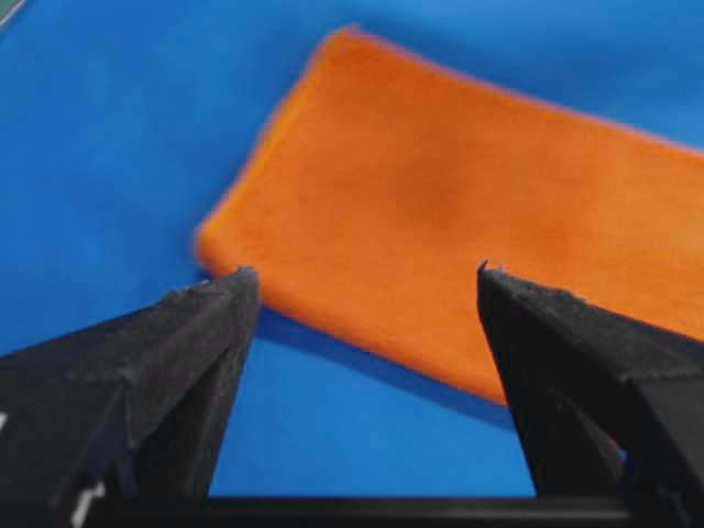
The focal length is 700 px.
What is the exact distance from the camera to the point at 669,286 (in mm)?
297

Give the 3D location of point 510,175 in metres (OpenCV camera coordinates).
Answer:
(0.079, -0.039, 0.323)

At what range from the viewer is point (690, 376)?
8.4 centimetres

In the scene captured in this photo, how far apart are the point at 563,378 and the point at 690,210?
0.828 feet

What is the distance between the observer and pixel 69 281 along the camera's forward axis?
0.287 metres

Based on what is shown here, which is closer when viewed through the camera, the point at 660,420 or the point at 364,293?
the point at 660,420

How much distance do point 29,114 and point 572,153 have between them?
25.8 centimetres

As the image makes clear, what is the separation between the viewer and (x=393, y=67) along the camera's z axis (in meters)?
0.355

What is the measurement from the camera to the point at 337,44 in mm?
359

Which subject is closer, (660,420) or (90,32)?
(660,420)

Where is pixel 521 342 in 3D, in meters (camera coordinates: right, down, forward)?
(0.032, 0.014, 0.122)

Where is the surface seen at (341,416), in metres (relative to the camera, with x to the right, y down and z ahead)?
(0.001, 0.060, 0.266)

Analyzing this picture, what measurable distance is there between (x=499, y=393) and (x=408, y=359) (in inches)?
1.46

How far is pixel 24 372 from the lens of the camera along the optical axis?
0.085m

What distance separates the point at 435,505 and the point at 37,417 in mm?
43

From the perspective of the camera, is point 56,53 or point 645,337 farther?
point 56,53

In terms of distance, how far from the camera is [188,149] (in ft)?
1.065

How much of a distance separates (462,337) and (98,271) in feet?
0.498

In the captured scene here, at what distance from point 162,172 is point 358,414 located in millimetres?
141

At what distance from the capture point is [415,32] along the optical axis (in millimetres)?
373

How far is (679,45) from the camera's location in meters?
0.380
